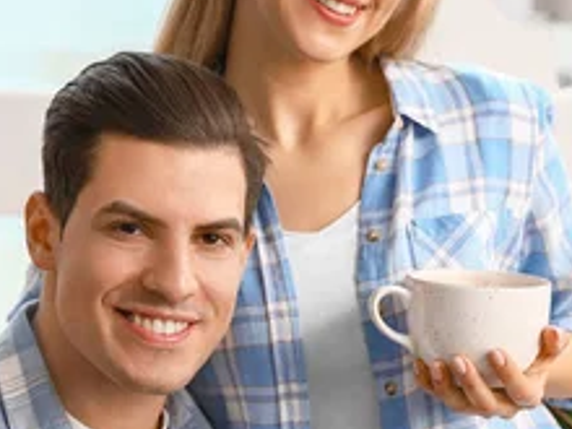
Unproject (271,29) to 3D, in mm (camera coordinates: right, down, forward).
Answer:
(-12, -151, 1419)

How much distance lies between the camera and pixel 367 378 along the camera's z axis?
139cm

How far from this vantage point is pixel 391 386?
1.37 meters

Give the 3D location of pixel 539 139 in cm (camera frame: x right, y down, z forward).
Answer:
(22, -7, 150)

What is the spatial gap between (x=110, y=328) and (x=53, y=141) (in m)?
0.16

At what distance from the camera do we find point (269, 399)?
1367mm

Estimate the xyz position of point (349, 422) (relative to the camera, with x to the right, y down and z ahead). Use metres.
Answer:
(0.05, 0.17, 1.39)

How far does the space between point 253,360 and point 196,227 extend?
180 mm

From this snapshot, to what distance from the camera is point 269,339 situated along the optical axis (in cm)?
137

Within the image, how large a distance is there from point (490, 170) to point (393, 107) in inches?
3.9

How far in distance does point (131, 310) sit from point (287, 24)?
284mm

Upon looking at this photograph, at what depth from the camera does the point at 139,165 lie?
4.04ft

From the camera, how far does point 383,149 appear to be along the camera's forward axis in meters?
1.43

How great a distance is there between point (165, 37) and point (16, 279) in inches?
30.6

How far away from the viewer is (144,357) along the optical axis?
121 cm

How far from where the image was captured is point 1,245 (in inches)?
86.4

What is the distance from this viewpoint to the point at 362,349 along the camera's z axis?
139 centimetres
